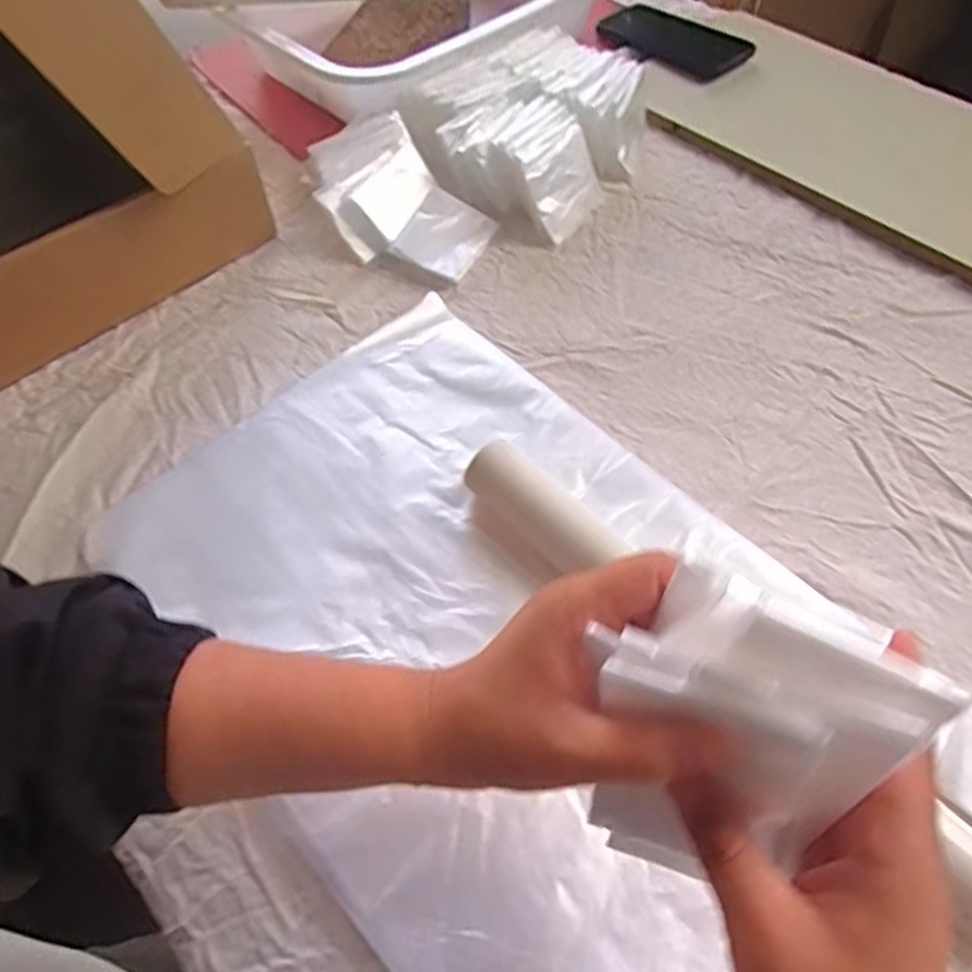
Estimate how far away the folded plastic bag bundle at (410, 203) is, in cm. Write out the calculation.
Edges: (328, 138), (458, 283)
Real size ≈ 16.3 cm
Apparent size = √((458 − 328)² + (283 − 138)²) = 195 px
Focal length ≈ 710 px
Depth = focal length × real size / apparent size = 710 × 16.3 / 195 = 59.3 cm
